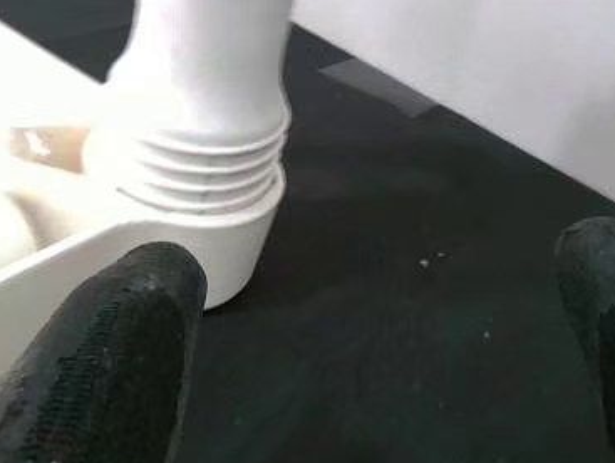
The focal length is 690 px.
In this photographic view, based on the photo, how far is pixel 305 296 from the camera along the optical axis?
0.23 meters

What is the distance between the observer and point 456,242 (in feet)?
0.91

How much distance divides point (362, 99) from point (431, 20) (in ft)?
0.19

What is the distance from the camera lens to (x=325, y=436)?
0.20 meters

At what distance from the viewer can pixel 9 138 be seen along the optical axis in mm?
187

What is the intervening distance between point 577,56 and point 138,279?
0.964 ft

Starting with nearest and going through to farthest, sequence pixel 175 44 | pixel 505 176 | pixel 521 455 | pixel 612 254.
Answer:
pixel 612 254 → pixel 175 44 → pixel 521 455 → pixel 505 176

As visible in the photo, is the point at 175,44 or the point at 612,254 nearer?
the point at 612,254

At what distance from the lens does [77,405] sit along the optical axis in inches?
2.64

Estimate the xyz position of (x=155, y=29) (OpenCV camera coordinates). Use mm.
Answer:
(-36, -48, 161)

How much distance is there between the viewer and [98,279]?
0.09 m

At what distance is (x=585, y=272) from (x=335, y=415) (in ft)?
0.41

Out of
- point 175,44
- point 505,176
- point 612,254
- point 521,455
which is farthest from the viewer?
point 505,176

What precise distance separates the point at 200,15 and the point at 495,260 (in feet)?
0.55

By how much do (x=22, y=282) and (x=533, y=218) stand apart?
8.66 inches

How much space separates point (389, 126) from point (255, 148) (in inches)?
6.54

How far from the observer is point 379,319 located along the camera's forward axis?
0.767 feet

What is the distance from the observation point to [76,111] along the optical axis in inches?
8.18

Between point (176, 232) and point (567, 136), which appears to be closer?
point (176, 232)

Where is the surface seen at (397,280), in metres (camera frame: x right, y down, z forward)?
(0.033, 0.018, 0.251)

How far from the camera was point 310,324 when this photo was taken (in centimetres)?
22.5

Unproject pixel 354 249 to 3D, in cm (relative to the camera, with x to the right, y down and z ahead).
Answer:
(1.8, 0.6, 25.8)
